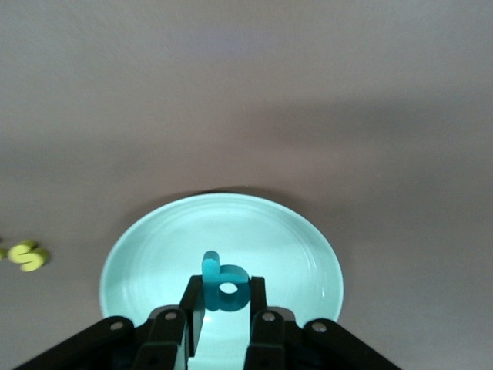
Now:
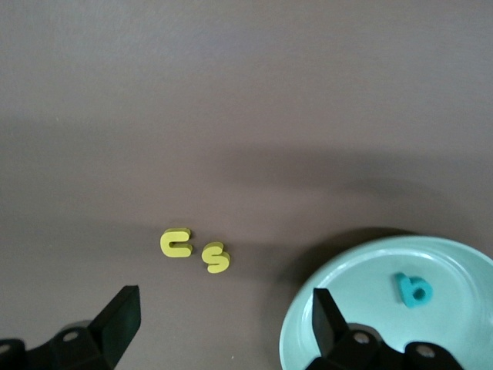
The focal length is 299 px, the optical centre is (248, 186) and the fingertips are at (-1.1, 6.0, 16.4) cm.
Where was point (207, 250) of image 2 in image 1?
[13, 250]
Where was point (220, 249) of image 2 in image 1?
[27, 247]
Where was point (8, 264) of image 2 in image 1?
out of view
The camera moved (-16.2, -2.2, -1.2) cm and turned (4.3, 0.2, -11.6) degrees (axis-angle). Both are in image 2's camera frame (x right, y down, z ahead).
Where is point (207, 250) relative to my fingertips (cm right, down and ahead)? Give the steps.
In image 1: (13, 250)
Lens distortion: small
Without the rotation = (13, 250) rotated by (-4.3, -0.2, 11.6) degrees = (-2, 224)
Shift in x = -2 - 207 = -209 px
Pixels from centre = -2 - 248 = -250 px
Depth = (focal length * move right - pixels from centre * move ahead) / shift = (299 * (-16.2) - (-250) * (-1.2)) / (-209) = (-4843.8 - 300) / (-209) = -5143.8 / (-209) = 24.6 cm
Right of the camera = (x - centre x) * depth / focal length = (207 - 248) * 24.6 / 299 = -3.4 cm
Down from the camera = (y - centre y) * depth / focal length = (250 - 186) * 24.6 / 299 = 5.3 cm
Offset = (right, down, depth) - fingertips = (-3.4, 5.3, 24.6) - (-1.1, 6.0, 16.4) = (-2.3, -0.7, 8.2) cm
Would the fingertips close on that exact spot? no
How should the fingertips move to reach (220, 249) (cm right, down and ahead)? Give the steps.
In image 1: (27, 247)
Lens distortion: small
Without the rotation = (27, 247) rotated by (-4.3, -0.2, 11.6) degrees = (12, 224)
Shift in x = 12 - 220 = -208 px
Pixels from centre = 12 - 248 = -236 px
Depth = (focal length * move right - pixels from centre * move ahead) / shift = (299 * (-16.2) - (-236) * (-1.2)) / (-208) = (-4843.8 - 283.2) / (-208) = -5127 / (-208) = 24.6 cm
Right of the camera = (x - centre x) * depth / focal length = (220 - 248) * 24.6 / 299 = -2.3 cm
Down from the camera = (y - centre y) * depth / focal length = (249 - 186) * 24.6 / 299 = 5.2 cm
Offset = (right, down, depth) - fingertips = (-2.3, 5.2, 24.6) - (-1.1, 6.0, 16.4) = (-1.2, -0.8, 8.2) cm
Would the fingertips close on that exact spot? no
